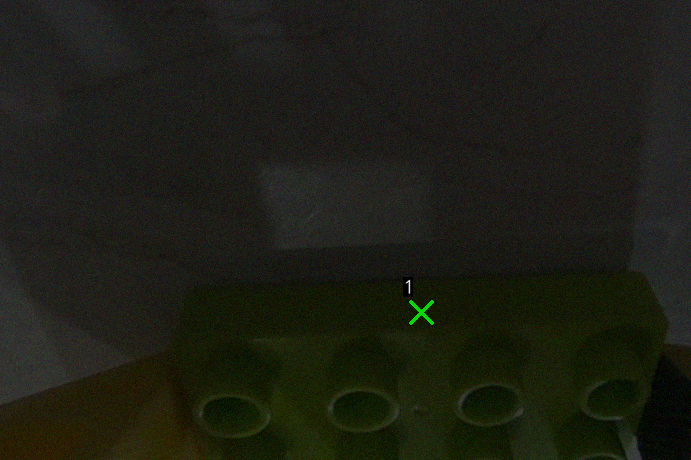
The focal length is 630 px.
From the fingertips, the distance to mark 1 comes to 2 centimetres.
